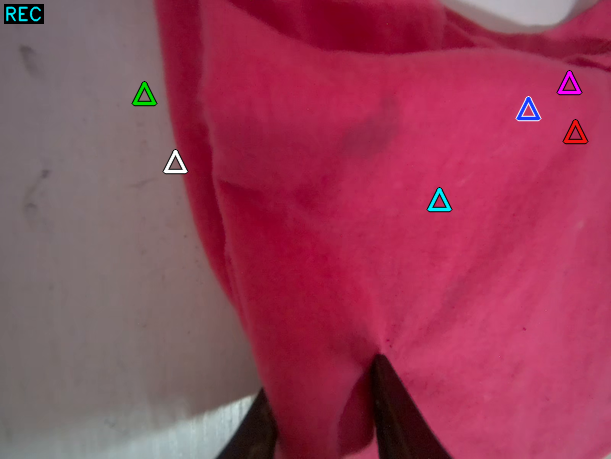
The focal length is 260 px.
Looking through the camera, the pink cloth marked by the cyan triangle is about 8.4 centimetres away.
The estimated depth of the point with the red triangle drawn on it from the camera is 8.9 centimetres.
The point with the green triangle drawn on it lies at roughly 7.5 centimetres from the camera.
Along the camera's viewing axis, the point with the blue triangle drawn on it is 8.1 centimetres out.
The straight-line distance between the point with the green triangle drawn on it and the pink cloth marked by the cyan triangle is 9.4 centimetres.
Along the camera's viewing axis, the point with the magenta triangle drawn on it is 8.4 centimetres out.
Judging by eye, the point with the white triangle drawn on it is 7.9 centimetres from the camera.
